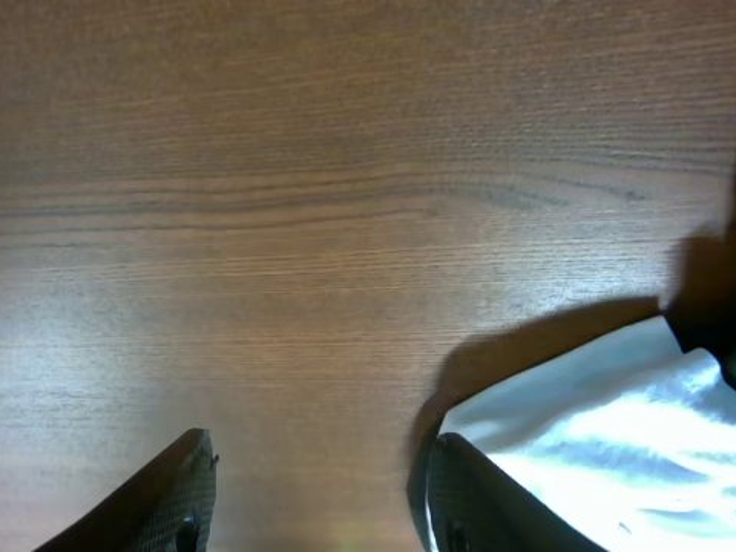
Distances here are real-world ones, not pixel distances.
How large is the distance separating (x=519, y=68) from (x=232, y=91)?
13.1cm

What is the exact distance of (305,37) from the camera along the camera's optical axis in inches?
8.71

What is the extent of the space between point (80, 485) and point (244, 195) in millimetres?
273

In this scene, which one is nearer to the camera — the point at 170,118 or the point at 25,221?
the point at 170,118

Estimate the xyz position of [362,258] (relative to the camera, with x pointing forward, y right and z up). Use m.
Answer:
(0.266, -0.004, 0.009)

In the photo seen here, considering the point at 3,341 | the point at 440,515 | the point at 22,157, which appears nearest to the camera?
the point at 440,515

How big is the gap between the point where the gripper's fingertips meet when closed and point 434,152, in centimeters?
17.9

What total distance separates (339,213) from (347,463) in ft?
0.567

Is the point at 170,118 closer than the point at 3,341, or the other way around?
the point at 170,118

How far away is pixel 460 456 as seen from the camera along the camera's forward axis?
82mm

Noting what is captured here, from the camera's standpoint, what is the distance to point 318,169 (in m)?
0.247

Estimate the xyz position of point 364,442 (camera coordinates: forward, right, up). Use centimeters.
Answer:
(32.1, -0.3, -10.7)

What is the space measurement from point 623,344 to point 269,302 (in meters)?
0.191

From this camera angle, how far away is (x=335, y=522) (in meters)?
0.355

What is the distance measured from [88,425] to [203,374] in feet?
0.342

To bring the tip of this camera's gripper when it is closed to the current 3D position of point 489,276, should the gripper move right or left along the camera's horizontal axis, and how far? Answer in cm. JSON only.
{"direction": "right", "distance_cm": 7.2}

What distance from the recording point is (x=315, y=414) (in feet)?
1.027

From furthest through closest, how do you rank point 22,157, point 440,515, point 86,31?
point 22,157 → point 86,31 → point 440,515

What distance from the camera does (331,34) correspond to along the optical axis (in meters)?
0.220

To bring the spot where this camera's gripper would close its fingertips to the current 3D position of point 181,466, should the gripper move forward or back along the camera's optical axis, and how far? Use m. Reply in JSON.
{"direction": "back", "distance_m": 0.021}

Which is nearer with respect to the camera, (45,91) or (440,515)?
(440,515)

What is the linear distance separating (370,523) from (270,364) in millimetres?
146

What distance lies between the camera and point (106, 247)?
10.64 inches

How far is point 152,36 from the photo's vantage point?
22.2 centimetres

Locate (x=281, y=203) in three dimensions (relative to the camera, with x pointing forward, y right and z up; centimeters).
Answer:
(25.5, -4.5, 3.8)

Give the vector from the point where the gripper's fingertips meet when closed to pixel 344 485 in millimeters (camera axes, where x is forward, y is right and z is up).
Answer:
(244, -7, -108)

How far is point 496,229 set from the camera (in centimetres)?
25.6
